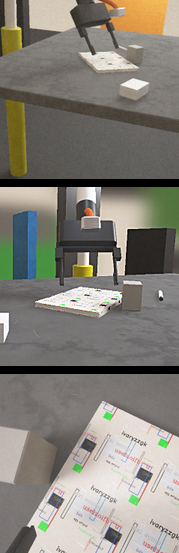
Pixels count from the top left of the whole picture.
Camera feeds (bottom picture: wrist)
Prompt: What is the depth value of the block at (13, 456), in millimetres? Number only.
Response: 107

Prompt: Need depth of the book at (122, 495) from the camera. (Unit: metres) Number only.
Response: 0.130

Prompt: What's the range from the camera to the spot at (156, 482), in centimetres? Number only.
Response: 12.6

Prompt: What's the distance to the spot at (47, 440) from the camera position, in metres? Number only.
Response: 0.163

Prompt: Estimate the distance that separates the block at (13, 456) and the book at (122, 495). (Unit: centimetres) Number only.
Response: 9.5

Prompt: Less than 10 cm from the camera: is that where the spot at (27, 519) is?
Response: no

